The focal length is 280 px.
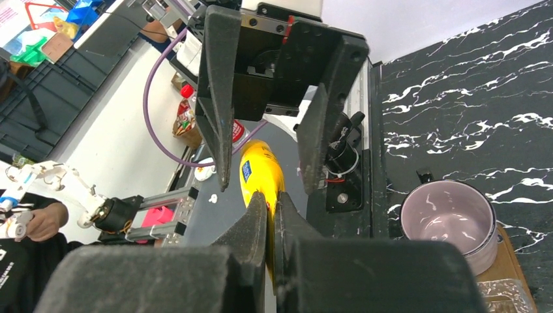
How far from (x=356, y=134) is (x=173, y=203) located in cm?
58.0

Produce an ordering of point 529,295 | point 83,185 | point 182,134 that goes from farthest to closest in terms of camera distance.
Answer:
point 182,134, point 83,185, point 529,295

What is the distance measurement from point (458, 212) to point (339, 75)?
262 millimetres

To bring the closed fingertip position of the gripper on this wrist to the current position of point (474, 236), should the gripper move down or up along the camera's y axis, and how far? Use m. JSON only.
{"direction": "down", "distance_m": 0.073}

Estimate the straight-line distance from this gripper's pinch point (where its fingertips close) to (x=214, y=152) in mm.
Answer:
93

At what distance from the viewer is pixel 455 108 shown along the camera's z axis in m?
0.48

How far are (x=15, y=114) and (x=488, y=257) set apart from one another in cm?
241.1

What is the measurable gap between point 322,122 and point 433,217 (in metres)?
0.24

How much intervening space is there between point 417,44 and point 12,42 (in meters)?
2.50

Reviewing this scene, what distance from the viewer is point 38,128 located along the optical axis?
1837 millimetres

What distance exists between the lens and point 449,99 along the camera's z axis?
498mm

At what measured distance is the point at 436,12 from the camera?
0.59 metres

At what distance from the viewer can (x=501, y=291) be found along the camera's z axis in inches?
9.39

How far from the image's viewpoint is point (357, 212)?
488 millimetres

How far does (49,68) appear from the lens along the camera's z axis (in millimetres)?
1925

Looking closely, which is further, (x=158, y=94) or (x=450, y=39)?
(x=158, y=94)

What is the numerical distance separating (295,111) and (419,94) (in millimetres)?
393

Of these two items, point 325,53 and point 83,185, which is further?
point 83,185

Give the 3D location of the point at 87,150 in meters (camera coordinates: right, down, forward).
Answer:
(-1.378, -0.061, 2.039)

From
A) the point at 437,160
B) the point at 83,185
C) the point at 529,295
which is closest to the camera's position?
the point at 529,295

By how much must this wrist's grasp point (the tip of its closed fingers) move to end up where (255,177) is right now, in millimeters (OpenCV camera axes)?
(-10, -9, 9)

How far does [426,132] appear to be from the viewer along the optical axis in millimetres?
491

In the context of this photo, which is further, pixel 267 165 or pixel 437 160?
pixel 437 160

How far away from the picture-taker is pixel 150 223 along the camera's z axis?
87.0 centimetres

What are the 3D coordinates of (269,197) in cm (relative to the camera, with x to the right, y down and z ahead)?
(-0.4, 1.8, 13.3)

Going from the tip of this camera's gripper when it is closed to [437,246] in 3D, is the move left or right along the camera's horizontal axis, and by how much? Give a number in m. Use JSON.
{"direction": "right", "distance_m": 0.021}

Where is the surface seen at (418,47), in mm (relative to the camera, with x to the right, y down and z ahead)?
(313, -249, 622)
